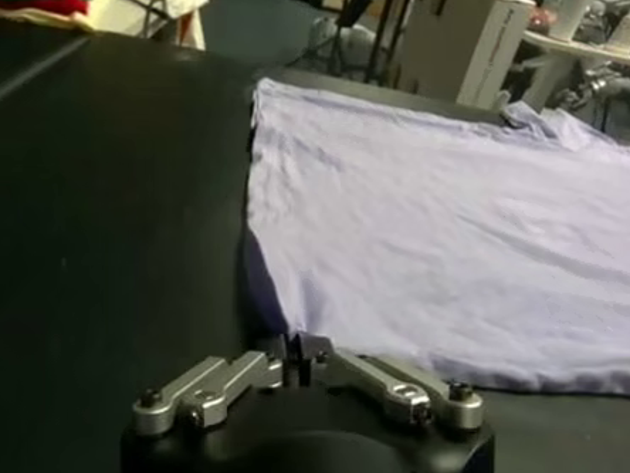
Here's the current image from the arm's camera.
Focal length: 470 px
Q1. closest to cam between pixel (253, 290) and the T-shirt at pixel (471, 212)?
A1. Pixel (253, 290)

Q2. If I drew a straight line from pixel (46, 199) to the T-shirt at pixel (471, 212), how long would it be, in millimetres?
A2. 329 millimetres

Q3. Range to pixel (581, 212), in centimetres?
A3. 46.2 centimetres

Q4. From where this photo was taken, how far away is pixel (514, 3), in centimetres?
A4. 123.5 centimetres

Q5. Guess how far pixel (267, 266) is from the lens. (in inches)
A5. 10.7 inches

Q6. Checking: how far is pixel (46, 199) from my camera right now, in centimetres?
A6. 28.8 centimetres

